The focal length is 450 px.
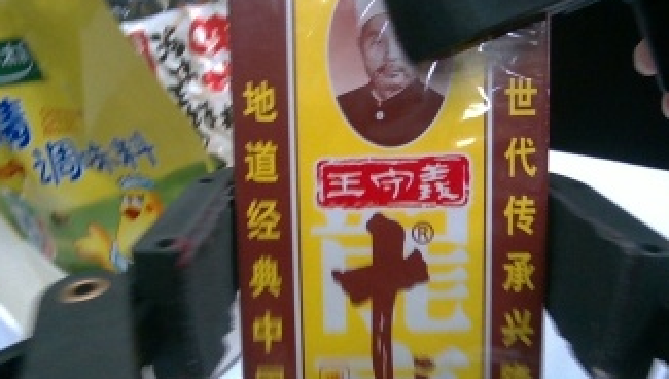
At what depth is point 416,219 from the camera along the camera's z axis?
0.253 feet

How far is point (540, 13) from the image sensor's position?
75mm

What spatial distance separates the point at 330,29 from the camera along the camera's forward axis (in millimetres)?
76

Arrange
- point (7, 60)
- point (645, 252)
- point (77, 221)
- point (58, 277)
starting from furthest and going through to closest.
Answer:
1. point (58, 277)
2. point (77, 221)
3. point (7, 60)
4. point (645, 252)

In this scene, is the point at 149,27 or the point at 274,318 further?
the point at 149,27

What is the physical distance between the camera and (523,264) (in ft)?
0.252

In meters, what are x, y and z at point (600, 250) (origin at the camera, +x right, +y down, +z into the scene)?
(0.040, 0.009, 0.066)

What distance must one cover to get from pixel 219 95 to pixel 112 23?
0.364ft

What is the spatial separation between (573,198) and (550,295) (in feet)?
0.059

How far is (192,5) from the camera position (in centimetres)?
26.4

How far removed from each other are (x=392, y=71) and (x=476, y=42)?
1.4 cm

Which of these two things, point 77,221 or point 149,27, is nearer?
point 77,221

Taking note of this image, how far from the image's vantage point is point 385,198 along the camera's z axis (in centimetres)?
7.7

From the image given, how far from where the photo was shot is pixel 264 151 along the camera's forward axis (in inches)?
3.07

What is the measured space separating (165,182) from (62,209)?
0.054 m

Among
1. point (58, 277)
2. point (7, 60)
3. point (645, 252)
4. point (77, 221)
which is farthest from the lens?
point (58, 277)

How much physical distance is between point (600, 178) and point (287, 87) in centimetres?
41.5

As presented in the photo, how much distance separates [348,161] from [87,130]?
16.7cm

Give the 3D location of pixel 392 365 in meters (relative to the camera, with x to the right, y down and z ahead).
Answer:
(0.010, 0.031, 0.078)

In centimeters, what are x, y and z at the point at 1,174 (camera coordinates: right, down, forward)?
(-16.5, -0.8, 22.3)

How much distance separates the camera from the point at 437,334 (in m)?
0.077

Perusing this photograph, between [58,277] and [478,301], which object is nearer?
[478,301]

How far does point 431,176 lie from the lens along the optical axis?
77mm
